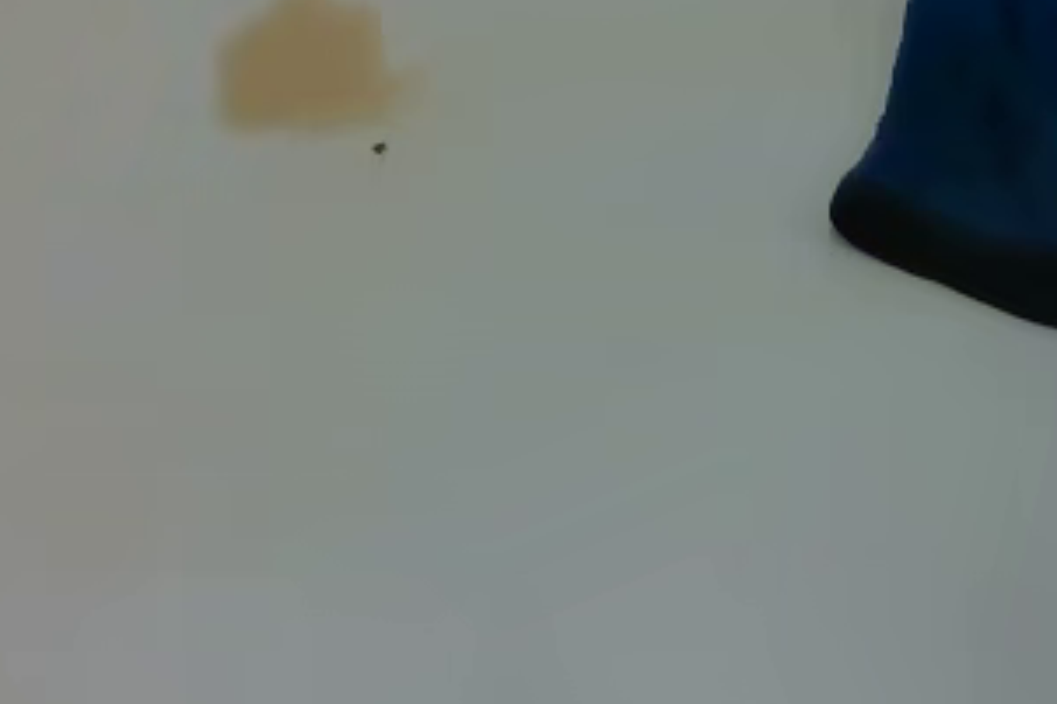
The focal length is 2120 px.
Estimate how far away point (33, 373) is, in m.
0.56
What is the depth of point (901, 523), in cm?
53.3
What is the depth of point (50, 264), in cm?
58.3
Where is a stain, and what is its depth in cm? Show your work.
Location: (302, 71)
Edge pixels: (248, 129), (370, 7)
Apparent span = √((370 - 248)² + (129 - 7)²) = 173 px
Actual span ≈ 5.3 cm
Distance from the camera = focal length × actual span / apparent span = 2120 × 5.3 / 173 = 64.9 cm
